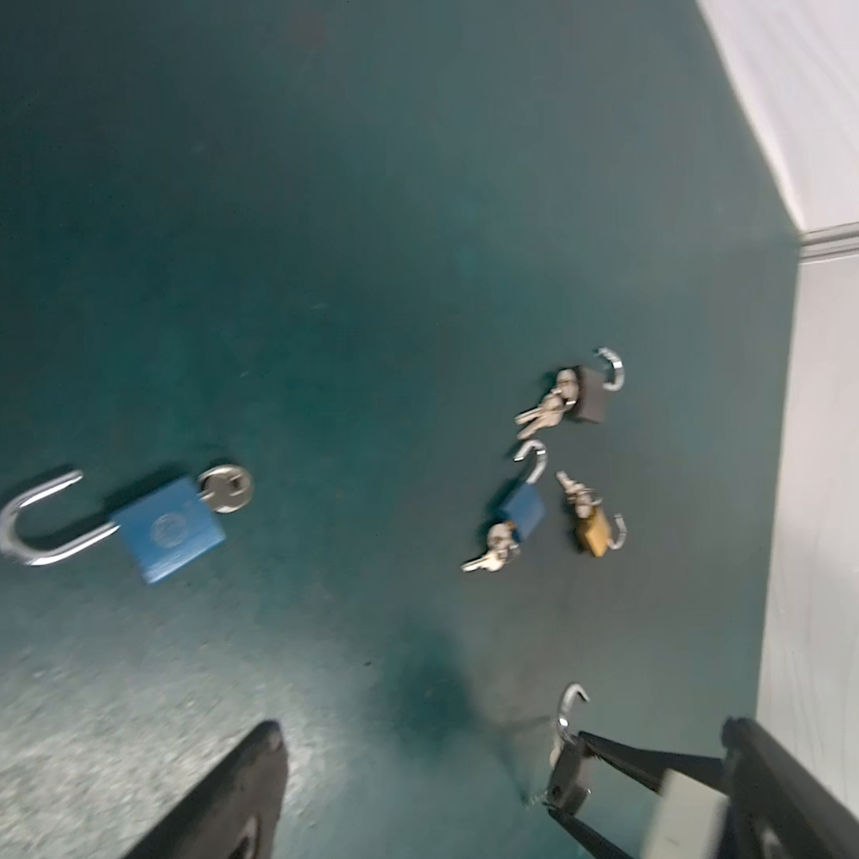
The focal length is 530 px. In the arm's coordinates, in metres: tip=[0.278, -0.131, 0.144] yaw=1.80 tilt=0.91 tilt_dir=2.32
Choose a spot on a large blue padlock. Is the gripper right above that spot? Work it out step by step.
Large blue padlock: at (168, 529)
Spot straight below the gripper: (199, 593)
Gap right in the image ≈ -0.012 m
Gap up in the image ≈ 0.024 m
Image right, in the arm's axes = (cos(yaw), sin(yaw)) = (cos(1.80), sin(1.80)) = (-0.227, 0.974)
Image up, in the arm's axes = (-sin(yaw), cos(yaw)) = (-0.974, -0.227)
Move = gap right × image right + gap up × image up = -0.012 × (-0.227, 0.974) + 0.024 × (-0.974, -0.227) = (-0.021, -0.017) m
Goal = tip + move = (0.278, -0.131) + (-0.021, -0.017) = (0.257, -0.148) m
Distance to move = √((-0.021)² + (-0.017)²) = 0.027 m
Lined up (within 0.02 m)? 0.027 ≥ 0.02, so no
